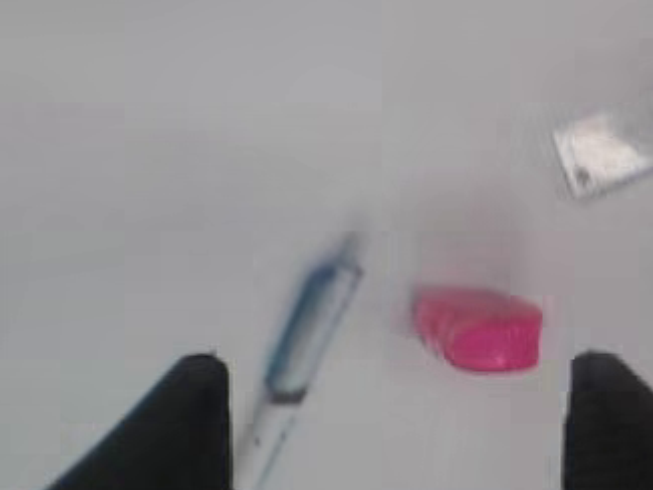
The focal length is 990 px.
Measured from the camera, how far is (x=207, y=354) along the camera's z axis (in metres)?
0.328

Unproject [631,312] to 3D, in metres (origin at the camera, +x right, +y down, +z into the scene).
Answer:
(0.107, 0.024, 0.345)

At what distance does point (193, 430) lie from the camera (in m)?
0.101

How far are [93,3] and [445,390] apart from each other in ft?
0.562

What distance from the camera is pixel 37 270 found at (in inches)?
12.45

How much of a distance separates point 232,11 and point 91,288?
0.322ft

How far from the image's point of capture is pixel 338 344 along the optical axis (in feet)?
1.093

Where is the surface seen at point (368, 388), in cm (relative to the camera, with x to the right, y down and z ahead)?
(1.4, 4.8, 33.8)

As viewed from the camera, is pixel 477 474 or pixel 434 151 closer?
pixel 434 151

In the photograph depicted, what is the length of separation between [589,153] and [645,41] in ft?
0.141

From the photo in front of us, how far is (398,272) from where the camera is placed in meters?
0.331

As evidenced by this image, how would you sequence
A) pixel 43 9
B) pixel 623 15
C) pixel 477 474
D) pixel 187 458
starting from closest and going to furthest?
pixel 187 458, pixel 43 9, pixel 623 15, pixel 477 474

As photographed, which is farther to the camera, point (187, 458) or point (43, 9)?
point (43, 9)

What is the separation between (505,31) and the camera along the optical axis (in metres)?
0.320

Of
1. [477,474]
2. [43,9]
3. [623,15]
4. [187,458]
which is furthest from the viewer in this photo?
[477,474]

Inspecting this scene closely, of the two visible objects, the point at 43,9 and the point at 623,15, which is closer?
the point at 43,9

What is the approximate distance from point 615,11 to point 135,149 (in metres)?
0.165

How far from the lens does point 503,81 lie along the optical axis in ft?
1.061

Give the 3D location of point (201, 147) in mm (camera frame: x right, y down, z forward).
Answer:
(-40, -31, 315)

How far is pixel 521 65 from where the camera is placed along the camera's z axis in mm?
323

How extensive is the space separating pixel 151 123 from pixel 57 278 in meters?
0.057

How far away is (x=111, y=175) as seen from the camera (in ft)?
1.029

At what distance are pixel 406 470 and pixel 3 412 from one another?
0.133m
